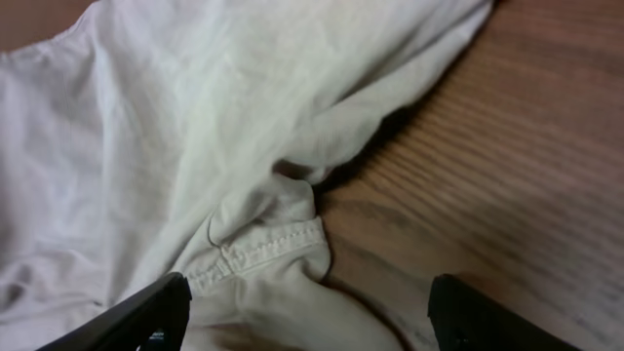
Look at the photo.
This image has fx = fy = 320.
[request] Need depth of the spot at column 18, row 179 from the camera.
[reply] Maybe 23.0cm.
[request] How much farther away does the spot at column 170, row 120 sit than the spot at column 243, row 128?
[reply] It's 3.2cm deeper.
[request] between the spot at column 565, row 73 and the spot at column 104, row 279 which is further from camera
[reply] Farther: the spot at column 104, row 279
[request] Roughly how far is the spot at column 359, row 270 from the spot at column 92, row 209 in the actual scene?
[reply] Straight line: 18.9cm.
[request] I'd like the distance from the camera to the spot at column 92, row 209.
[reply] Roughly 21.4cm from the viewpoint.
